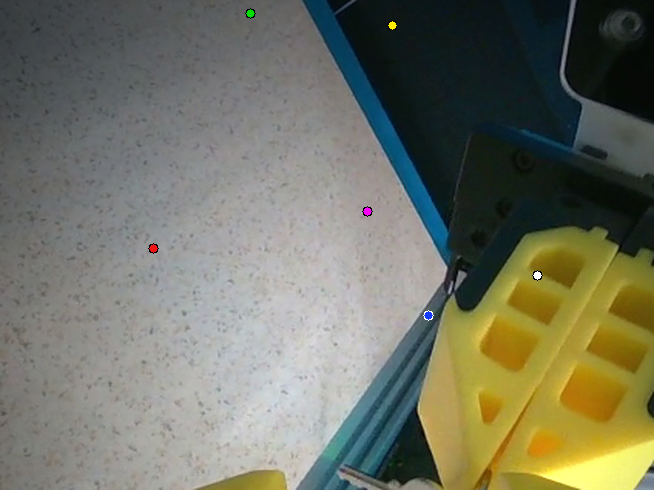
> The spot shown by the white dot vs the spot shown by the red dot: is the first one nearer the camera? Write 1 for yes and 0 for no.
1
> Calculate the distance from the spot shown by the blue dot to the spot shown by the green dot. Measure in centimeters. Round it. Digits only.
35
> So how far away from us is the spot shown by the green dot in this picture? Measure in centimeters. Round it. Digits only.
58
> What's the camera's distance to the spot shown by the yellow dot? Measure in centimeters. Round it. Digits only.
68
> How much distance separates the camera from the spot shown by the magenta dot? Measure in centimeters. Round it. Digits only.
61
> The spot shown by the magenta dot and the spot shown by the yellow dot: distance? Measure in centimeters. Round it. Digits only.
22
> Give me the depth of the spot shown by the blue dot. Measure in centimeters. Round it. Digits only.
64
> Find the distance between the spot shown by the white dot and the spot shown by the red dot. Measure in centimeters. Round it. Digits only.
33
